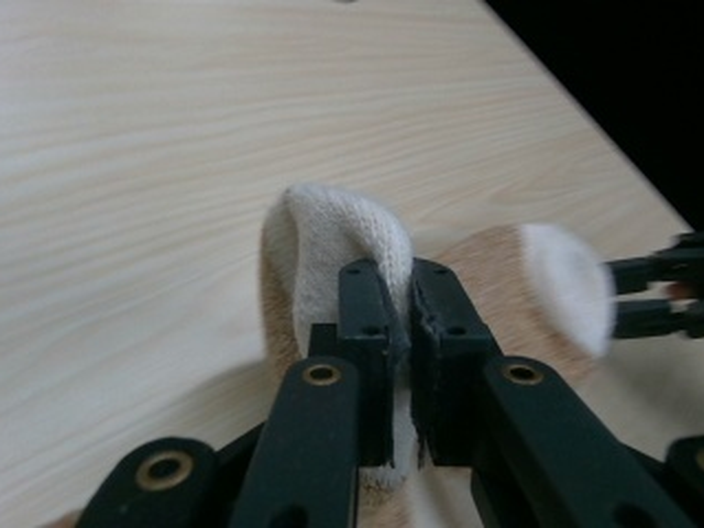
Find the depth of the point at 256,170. About 28.1 cm.
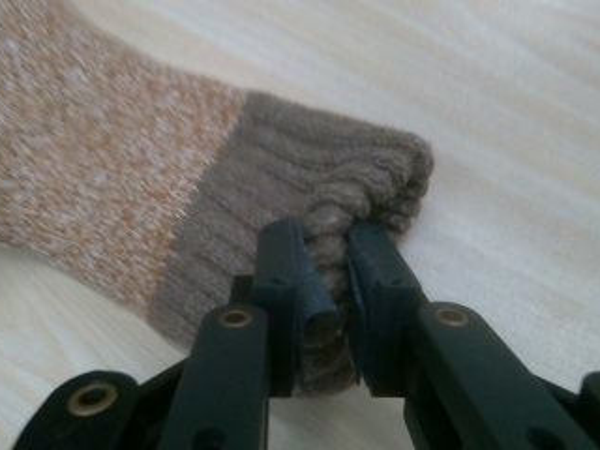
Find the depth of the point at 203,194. About 11.0 cm.
